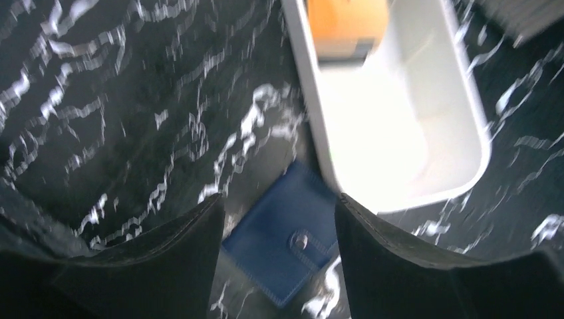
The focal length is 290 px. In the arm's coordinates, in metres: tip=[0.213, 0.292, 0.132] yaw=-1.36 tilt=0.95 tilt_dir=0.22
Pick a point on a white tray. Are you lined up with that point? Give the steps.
White tray: pixel (396, 111)
Spot straight below the gripper: (274, 192)
Gap right in the image ≈ 0.115 m
Gap up in the image ≈ 0.074 m
Image right, in the arm's axes = (cos(yaw), sin(yaw)) = (cos(-1.36), sin(-1.36)) = (0.209, -0.978)
Image up, in the arm's axes = (-sin(yaw), cos(yaw)) = (0.978, 0.209)
Move = gap right * image right + gap up * image up = 0.115 * (0.209, -0.978) + 0.074 * (0.978, 0.209) = (0.096, -0.097) m
New position = tip + move = (0.213, 0.292) + (0.096, -0.097) = (0.309, 0.195) m
Distance to move = sqrt(0.096^2 + (-0.097)^2) = 0.136 m
Lined up (within 0.02 m)? 0.136 >= 0.02, so no
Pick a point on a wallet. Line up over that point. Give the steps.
Wallet: pixel (279, 245)
Spot straight below the gripper: (274, 192)
Gap right in the image ≈ 0.004 m
Gap up in the image ≈ -0.046 m
Image right, in the arm's axes = (cos(yaw), sin(yaw)) = (cos(-1.36), sin(-1.36)) = (0.209, -0.978)
Image up, in the arm's axes = (-sin(yaw), cos(yaw)) = (0.978, 0.209)
Move = gap right * image right + gap up * image up = 0.004 * (0.209, -0.978) + (-0.046) * (0.978, 0.209) = (-0.044, -0.014) m
New position = tip + move = (0.213, 0.292) + (-0.044, -0.014) = (0.169, 0.278) m
Distance to move = sqrt((-0.044)^2 + (-0.014)^2) = 0.046 m
Lined up already (within 0.02 m)? 0.046 >= 0.02, so no
